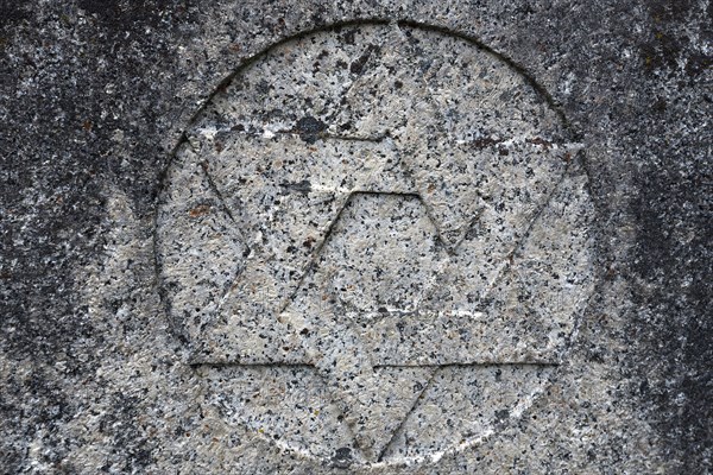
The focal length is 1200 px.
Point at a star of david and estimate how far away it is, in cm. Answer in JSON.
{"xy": [377, 249], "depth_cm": 54.2}
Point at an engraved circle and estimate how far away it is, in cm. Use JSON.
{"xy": [377, 245], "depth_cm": 54.2}
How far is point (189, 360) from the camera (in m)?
0.534
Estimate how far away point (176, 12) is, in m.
0.511
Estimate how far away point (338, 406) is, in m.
0.549
